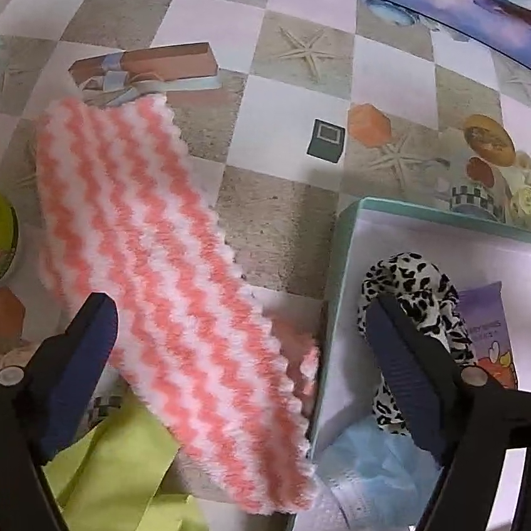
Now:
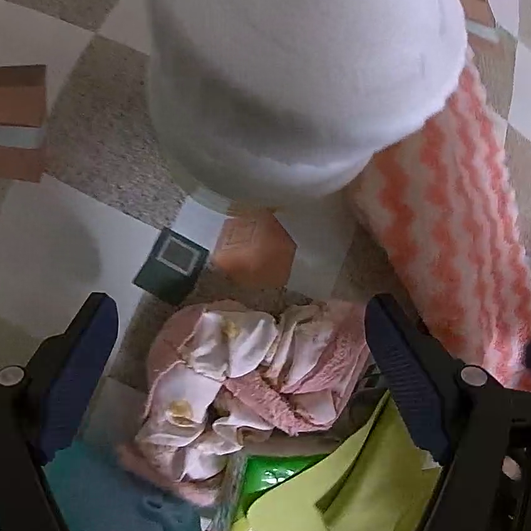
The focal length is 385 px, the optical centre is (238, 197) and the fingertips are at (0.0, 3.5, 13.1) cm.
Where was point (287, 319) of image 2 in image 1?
[5, 356]
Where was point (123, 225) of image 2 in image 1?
out of view
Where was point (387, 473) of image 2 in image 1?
[107, 487]
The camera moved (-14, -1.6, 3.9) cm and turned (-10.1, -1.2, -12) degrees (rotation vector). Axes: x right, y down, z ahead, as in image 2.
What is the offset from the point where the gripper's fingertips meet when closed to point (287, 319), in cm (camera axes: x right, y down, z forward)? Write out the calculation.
Same point in image 1: (5, 356)
Lens distortion: too large to triangulate
Depth by eye ≈ 12.7 cm
Right of the camera ≈ 1.7 cm
Down from the camera ≈ 4.2 cm
Offset = (right, down, depth) - fingertips = (1.7, 4.2, 12.7) - (0.0, 3.5, 13.1) = (1.7, 0.7, -0.4) cm
Between the fingers? yes
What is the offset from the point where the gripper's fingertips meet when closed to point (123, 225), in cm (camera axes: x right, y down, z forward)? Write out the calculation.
Same point in image 1: out of view, so can't triangulate
Depth by eye ≈ 13.8 cm
Right of the camera ≈ -4.3 cm
Down from the camera ≈ 1.0 cm
Offset = (right, down, depth) - fingertips = (-4.3, 1.0, 13.8) - (0.0, 3.5, 13.1) = (-4.3, -2.5, 0.7) cm
Between the fingers? no
